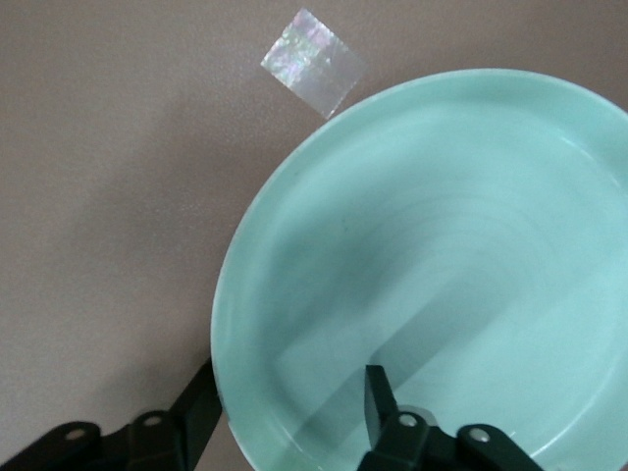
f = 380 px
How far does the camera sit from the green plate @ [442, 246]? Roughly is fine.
Approximately 6 inches.
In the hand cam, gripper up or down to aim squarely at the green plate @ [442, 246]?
Up.
